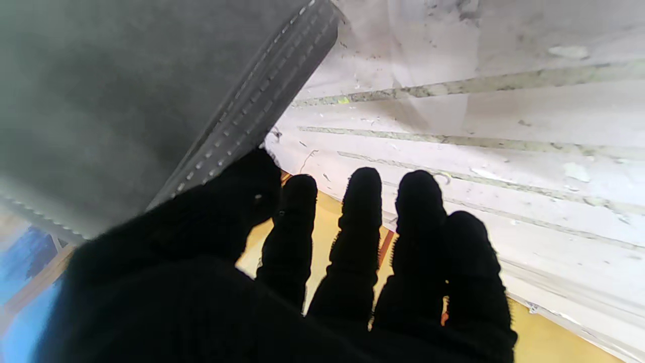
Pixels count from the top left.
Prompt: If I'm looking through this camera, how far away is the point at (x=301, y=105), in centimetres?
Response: Estimated at 29.1 cm.

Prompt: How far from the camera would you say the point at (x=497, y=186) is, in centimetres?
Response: I'd estimate 20.1 cm.

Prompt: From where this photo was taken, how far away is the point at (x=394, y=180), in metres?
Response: That's 0.306 m.

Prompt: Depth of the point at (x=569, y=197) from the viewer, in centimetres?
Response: 16.6 cm.

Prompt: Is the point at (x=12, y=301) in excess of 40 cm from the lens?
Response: Yes.

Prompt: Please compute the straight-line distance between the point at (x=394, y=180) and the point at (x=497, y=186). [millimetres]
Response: Straight line: 115 mm.

